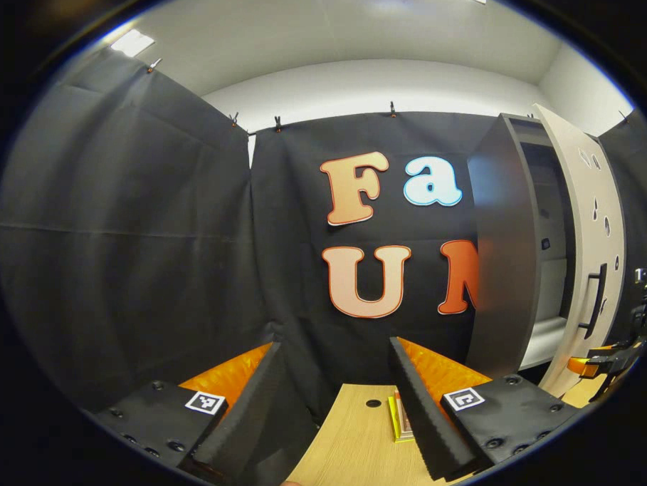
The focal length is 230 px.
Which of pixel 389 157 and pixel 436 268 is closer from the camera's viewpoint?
pixel 436 268

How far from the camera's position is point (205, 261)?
657 mm

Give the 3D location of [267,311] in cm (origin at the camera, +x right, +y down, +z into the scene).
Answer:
(-24.2, 33.4, 92.6)

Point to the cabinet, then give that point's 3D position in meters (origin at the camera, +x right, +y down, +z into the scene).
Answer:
(505, 251), at (0.433, 0.026, 0.416)

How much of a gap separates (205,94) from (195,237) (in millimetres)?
2682

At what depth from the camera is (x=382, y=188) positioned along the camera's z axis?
867mm

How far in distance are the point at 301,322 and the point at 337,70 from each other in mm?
2153

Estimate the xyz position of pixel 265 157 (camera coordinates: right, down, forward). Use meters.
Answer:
(-0.289, -0.474, 1.016)

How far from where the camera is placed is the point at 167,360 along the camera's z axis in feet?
1.36

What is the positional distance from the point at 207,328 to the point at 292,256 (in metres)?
0.49

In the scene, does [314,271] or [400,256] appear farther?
[314,271]

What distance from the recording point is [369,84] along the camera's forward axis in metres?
1.32

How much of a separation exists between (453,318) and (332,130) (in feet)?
3.49

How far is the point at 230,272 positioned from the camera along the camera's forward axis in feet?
2.53

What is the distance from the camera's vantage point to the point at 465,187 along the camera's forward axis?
750 millimetres

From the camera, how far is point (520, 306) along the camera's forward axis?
12.94 inches

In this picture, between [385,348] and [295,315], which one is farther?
[295,315]

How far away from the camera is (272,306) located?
0.93 metres
